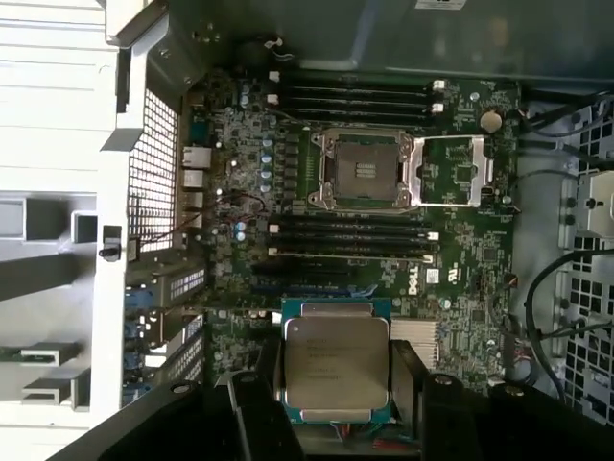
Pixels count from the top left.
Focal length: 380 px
The cpu at (336, 363) lies at a distance from the open socket at (364, 172) of about 22.6 centimetres.
The surface at (81, 248) and the cpu at (336, 363) differ in depth, and the closer of them is the cpu at (336, 363).
Taking depth into account, the surface at (372, 179) and the surface at (149, 277) are 20.8 centimetres apart.
The distance between the camera and the open socket at (364, 172) comes out to 34.9 centimetres.
Along the camera's viewing axis, the surface at (149, 277) is 24.4 centimetres out.
The Euclidean distance from the surface at (81, 248) to the surface at (487, 153) measures 40.2 centimetres.
A string stretched from the surface at (61, 135) to the surface at (568, 34) would measure 44.2 centimetres.
